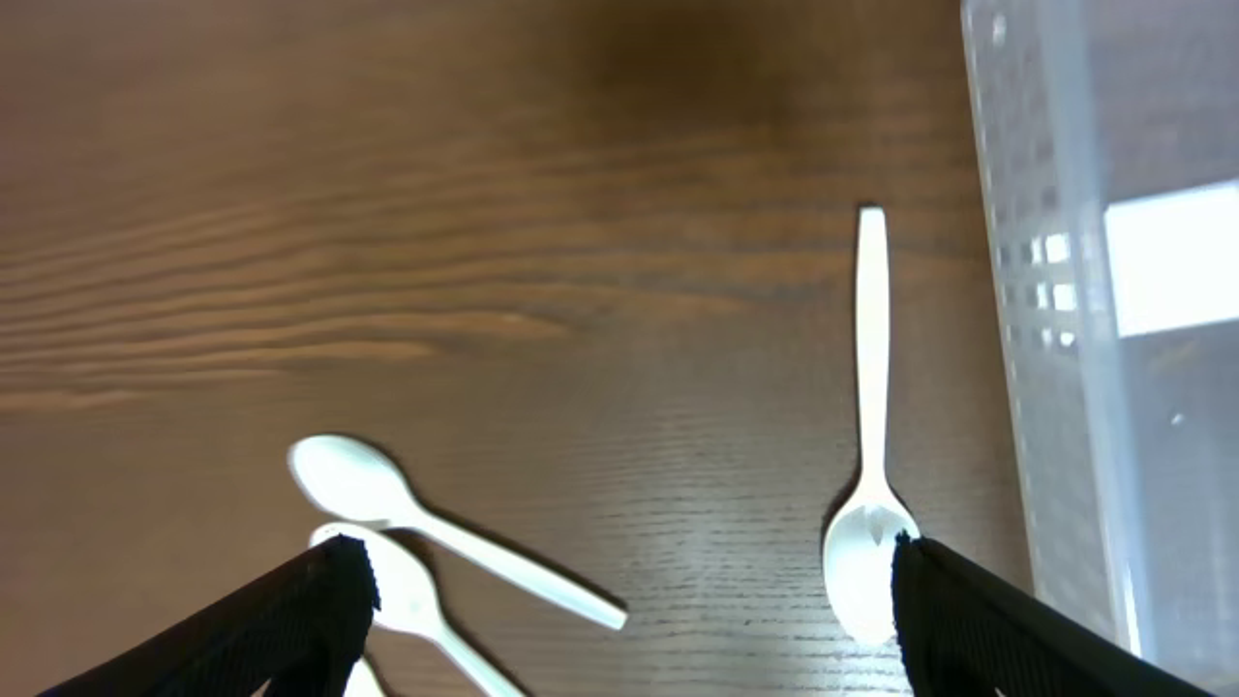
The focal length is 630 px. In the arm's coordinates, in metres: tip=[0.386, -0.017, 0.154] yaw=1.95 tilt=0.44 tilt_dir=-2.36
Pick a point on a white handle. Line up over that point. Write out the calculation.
White handle: pixel (475, 548)
Spot straight below the gripper: (694, 413)
Error right in the image ≈ -0.094 m
Error up in the image ≈ -0.064 m
Image right, in the arm's axes = (cos(yaw), sin(yaw)) = (cos(1.95), sin(1.95)) = (-0.370, 0.929)
Image up, in the arm's axes = (-sin(yaw), cos(yaw)) = (-0.929, -0.370)
Move = error right × image right + error up × image up = -0.094 × (-0.370, 0.929) + (-0.064) × (-0.929, -0.370) = (0.094, -0.064) m
Target = tip + move = (0.386, -0.017) + (0.094, -0.064) = (0.480, -0.081) m
Length of the move = √(0.094² + (-0.064)²) = 0.114 m
Already lined up (within 0.02 m)? 0.114 ≥ 0.02, so no
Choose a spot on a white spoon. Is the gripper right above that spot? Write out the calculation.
White spoon: pixel (411, 616)
Spot straight below the gripper: (694, 413)
Error right in the image ≈ -0.125 m
Error up in the image ≈ -0.098 m
Image right, in the arm's axes = (cos(yaw), sin(yaw)) = (cos(1.95), sin(1.95)) = (-0.370, 0.929)
Image up, in the arm's axes = (-sin(yaw), cos(yaw)) = (-0.929, -0.370)
Move = error right × image right + error up × image up = -0.125 × (-0.370, 0.929) + (-0.098) × (-0.929, -0.370) = (0.137, -0.080) m
Target = tip + move = (0.386, -0.017) + (0.137, -0.080) = (0.523, -0.097) m
Length of the move = √(0.137² + (-0.080)²) = 0.159 m
Lined up (within 0.02 m)? 0.159 ≥ 0.02, so no
